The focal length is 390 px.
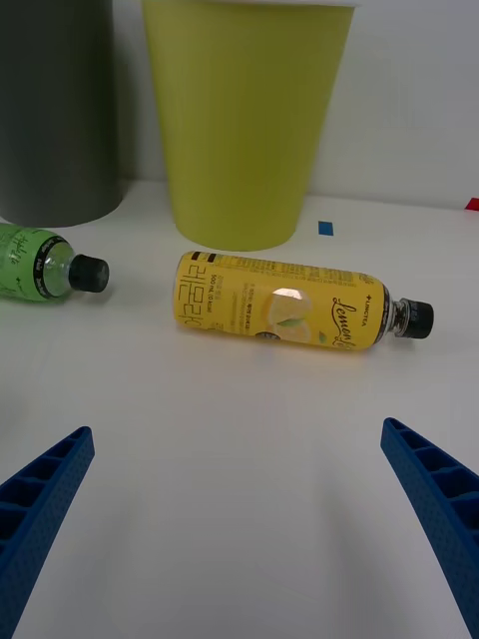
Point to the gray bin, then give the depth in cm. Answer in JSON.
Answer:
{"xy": [54, 110], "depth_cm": 38.7}

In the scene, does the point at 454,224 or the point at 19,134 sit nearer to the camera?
the point at 19,134

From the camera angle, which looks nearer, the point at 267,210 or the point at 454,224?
the point at 267,210

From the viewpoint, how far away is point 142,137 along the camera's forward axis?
546 millimetres

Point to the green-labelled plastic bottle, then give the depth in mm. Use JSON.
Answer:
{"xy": [46, 272], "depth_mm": 326}

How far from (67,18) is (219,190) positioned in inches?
7.79

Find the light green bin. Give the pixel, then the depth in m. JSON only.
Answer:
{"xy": [244, 114], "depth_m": 0.344}

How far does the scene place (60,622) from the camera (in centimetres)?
18.3

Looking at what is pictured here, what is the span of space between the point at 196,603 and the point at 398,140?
0.560 m

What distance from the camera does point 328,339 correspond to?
1.010 ft

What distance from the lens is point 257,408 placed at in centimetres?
28.3

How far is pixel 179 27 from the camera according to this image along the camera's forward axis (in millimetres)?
309

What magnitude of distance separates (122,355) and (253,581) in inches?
7.35

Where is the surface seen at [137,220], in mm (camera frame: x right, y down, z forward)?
(-127, -127, 494)

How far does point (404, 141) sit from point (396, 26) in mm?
131

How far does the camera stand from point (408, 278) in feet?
1.401

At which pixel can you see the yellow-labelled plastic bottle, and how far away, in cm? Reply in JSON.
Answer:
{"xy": [289, 315], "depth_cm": 29.9}

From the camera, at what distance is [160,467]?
0.244 meters

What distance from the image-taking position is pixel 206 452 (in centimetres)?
25.4

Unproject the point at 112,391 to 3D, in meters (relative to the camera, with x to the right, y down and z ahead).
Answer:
(-0.092, 0.052, 0.286)

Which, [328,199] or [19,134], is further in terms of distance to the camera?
[328,199]
